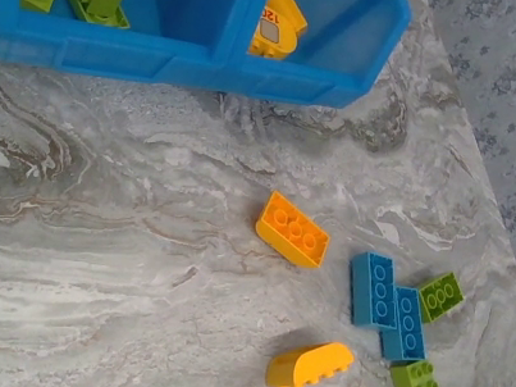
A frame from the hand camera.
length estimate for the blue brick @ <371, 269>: 6.5 cm
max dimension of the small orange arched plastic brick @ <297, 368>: 6.9 cm
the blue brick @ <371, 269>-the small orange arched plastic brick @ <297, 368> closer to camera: The small orange arched plastic brick
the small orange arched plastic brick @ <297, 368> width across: 2.6 cm
